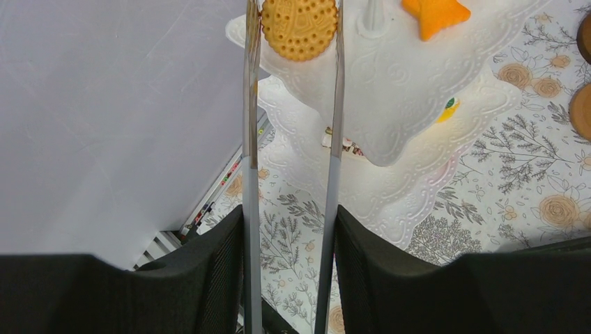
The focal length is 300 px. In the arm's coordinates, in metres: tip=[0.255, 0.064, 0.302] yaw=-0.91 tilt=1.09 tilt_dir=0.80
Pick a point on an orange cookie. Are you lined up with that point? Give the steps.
Orange cookie: pixel (298, 20)
Spot straight below the gripper: (347, 223)
Error right in the image ≈ 0.009 m (measured in the arm's xy plane; from this camera angle, the point appears left of the landing spot)
Error up in the image ≈ 0.087 m
Image right, in the arm's axes = (cos(yaw), sin(yaw)) = (cos(-0.91), sin(-0.91)) = (0.614, -0.790)
Image up, in the arm's axes = (-sin(yaw), cos(yaw)) = (0.790, 0.614)
Move = error right × image right + error up × image up = 0.009 × (0.614, -0.790) + 0.087 × (0.790, 0.614) = (0.074, 0.046) m
Target = tip + move = (0.255, 0.064) + (0.074, 0.046) = (0.329, 0.110) m
Length of the move = √(0.074² + 0.046²) = 0.087 m
Lined up (within 0.02 m)? 0.087 ≥ 0.02, so no
